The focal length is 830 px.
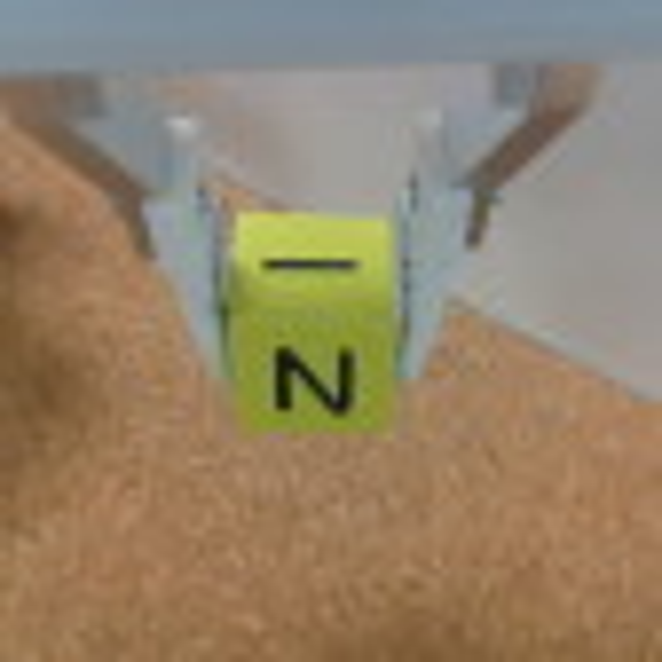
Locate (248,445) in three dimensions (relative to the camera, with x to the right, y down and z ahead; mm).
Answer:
(-39, 49, 360)

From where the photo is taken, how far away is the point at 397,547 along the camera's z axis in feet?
1.094

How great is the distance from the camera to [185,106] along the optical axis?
45.7cm

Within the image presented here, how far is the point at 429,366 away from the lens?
0.393 metres

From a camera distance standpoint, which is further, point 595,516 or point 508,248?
point 508,248

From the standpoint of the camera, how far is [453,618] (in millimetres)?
318

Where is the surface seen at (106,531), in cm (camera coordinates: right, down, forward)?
(-9.3, 8.1, 33.5)

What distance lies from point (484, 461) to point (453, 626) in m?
0.077

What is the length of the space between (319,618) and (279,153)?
0.249 metres

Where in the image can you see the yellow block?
[311, 334]

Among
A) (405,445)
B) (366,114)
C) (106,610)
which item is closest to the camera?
(106,610)

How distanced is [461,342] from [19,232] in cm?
22.7

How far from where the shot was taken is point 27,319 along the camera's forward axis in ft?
1.276

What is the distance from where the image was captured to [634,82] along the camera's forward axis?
1.339ft

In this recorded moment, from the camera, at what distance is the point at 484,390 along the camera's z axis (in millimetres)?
390

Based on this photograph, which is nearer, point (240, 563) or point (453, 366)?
point (240, 563)

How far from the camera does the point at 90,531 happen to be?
33.5cm

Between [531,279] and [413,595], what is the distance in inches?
6.54
